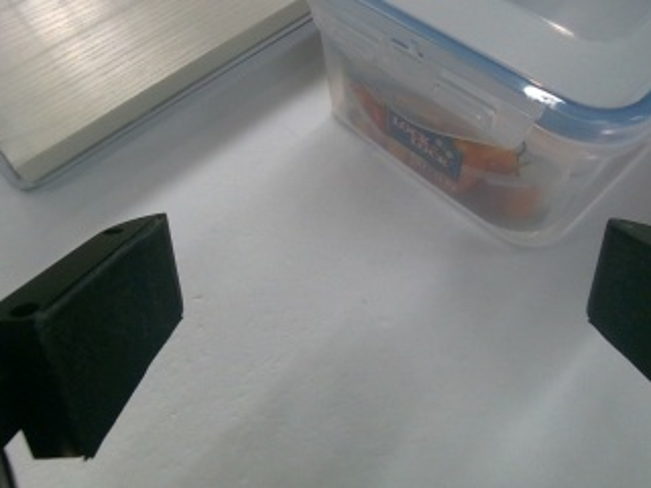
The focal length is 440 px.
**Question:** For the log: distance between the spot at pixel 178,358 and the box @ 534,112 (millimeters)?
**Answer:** 129 mm

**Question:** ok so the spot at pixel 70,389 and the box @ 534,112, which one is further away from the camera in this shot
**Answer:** the box @ 534,112

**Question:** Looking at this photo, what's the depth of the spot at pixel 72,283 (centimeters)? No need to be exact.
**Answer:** 7 cm

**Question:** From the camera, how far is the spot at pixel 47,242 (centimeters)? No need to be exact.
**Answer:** 18 cm

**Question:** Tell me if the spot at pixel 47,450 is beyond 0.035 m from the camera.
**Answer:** yep

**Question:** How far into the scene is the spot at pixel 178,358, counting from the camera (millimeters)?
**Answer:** 148 mm

